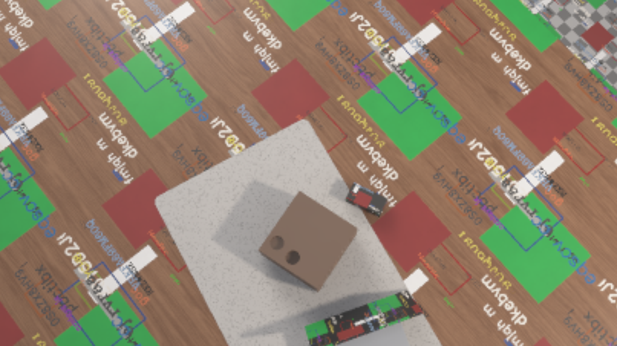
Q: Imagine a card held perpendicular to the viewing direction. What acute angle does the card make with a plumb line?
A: 75°
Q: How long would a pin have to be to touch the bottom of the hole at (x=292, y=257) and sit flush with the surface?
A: 0.010 meters
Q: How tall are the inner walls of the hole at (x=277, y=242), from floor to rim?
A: 0.007 meters
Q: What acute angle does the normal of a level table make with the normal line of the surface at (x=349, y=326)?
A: 62°
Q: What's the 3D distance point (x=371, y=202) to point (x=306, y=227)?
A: 0.110 meters
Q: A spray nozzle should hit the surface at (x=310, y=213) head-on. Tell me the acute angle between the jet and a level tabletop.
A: 90°
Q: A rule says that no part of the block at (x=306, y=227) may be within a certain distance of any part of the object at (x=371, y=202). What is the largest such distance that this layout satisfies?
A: 0.034 meters
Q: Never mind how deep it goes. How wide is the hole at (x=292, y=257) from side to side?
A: 0.021 meters
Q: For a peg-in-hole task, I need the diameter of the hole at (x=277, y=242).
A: 0.021 meters
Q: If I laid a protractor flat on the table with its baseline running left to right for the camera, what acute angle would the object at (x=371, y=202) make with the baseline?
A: 27°
